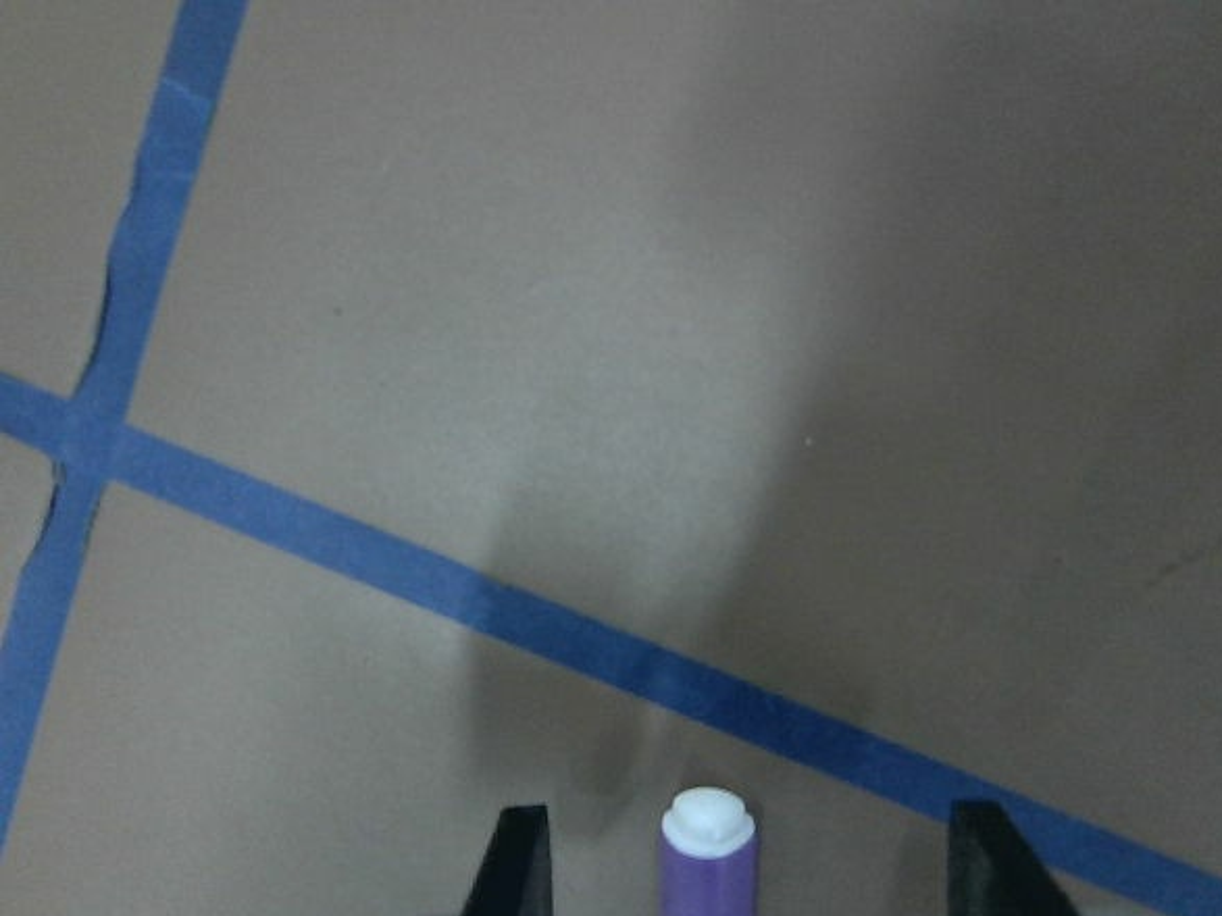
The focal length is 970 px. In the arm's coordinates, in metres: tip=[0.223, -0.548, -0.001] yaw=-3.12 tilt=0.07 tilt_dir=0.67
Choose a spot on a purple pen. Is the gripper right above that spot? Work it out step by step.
Purple pen: pixel (710, 844)
Going straight down, the gripper lands at: (746, 849)
Offset right in the picture ≈ -0.006 m
Offset up in the picture ≈ 0.003 m
Picture right, in the arm's axes = (cos(yaw), sin(yaw)) = (cos(-3.12), sin(-3.12)) = (-1.000, -0.022)
Picture up, in the arm's axes = (-sin(yaw), cos(yaw)) = (0.022, -1.000)
Move = offset right · picture right + offset up · picture up = -0.006 · (-1.000, -0.022) + 0.003 · (0.022, -1.000) = (0.006, -0.003) m
New position = tip + move = (0.223, -0.548) + (0.006, -0.003) = (0.229, -0.551) m
Distance to move = √(0.006² + (-0.003)²) = 0.007 m
Lined up (within 0.02 m)? 0.007 < 0.02, so yes
